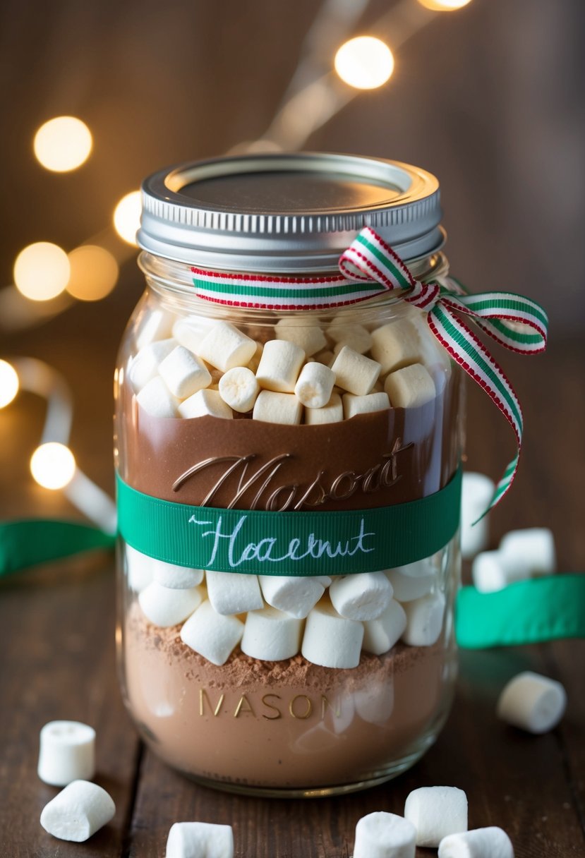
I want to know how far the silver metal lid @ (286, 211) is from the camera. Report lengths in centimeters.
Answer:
37.1 cm
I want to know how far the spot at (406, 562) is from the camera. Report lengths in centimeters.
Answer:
38.5 cm
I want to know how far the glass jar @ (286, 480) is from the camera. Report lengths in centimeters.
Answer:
37.2 cm
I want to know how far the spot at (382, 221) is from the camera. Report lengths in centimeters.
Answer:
36.7 cm
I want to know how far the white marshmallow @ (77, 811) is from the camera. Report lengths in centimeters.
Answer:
38.2 cm
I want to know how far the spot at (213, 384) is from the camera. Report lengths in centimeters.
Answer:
37.5 cm
